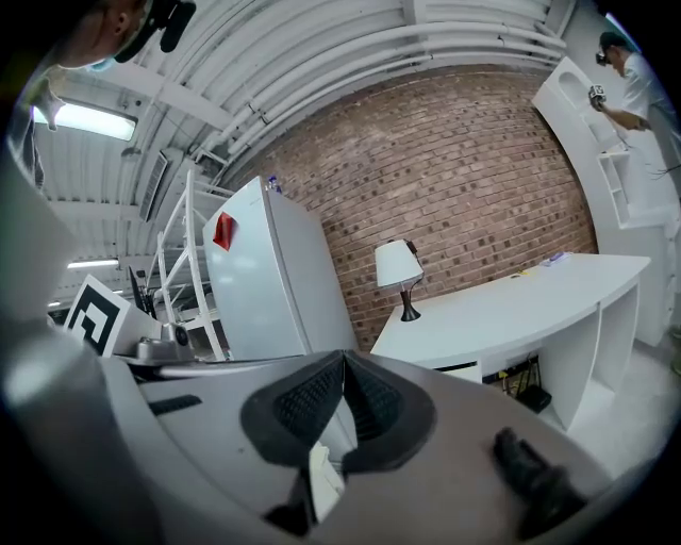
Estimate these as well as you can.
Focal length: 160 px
The image puts point column 351, row 316 at a depth of 1.129 meters.
Measured from the camera, point column 265, row 211 is 0.567 meters away.
Going straight from point column 294, row 142 to point column 399, row 148 covers 0.952 meters.
For point column 399, row 148 versus point column 294, row 142, the deeper object is point column 294, row 142.
The z-distance from the camera to point column 297, row 154 is 1.216 meters.
The depth of point column 492, row 286 is 0.674 meters.
The depth of point column 268, row 354 is 0.604 meters.
